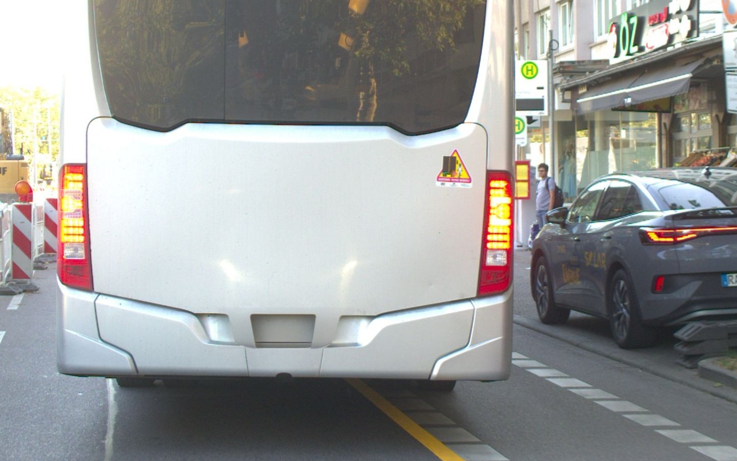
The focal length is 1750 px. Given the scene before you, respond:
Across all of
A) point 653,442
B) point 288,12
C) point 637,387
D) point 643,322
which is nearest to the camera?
point 288,12

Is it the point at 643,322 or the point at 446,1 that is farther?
the point at 643,322

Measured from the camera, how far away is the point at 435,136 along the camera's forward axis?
30.3 ft

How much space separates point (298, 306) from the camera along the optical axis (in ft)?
30.2

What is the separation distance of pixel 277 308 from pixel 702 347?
602 centimetres

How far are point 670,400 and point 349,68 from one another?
475 cm

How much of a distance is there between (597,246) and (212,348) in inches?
326

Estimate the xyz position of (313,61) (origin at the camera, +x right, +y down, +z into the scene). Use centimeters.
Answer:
(-29, -88, 917)

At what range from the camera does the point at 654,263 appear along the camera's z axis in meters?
15.2

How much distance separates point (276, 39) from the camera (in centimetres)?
916

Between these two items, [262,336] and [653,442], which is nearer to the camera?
[262,336]

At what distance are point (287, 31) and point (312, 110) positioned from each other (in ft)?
1.43

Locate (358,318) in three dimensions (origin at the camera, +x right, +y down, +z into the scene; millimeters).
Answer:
(-53, 464, 9232)

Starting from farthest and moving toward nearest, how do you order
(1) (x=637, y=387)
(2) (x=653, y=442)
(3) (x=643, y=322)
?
(3) (x=643, y=322) > (1) (x=637, y=387) > (2) (x=653, y=442)

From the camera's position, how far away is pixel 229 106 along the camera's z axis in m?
9.15

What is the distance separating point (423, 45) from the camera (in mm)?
9221

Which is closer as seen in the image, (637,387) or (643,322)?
(637,387)

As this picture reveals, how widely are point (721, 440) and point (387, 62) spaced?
3294mm

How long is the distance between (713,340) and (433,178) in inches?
220

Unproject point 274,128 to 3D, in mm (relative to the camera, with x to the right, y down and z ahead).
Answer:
(-493, -534, 9226)

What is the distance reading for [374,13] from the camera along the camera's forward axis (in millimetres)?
9160

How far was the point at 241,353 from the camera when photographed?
9.21m

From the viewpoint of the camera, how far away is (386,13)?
9197 mm
